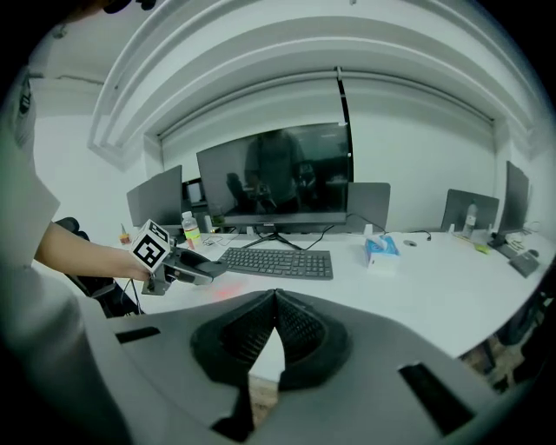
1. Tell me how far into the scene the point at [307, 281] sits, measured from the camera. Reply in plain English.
Somewhere near 14.4 in.
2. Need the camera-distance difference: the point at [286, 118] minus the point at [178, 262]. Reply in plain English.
I'd say 18.5 in.
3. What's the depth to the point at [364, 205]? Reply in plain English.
21.1 in from the camera.
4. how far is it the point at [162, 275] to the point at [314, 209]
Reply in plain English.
19.4 in
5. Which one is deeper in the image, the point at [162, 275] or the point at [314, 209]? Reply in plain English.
The farther one is the point at [314, 209].
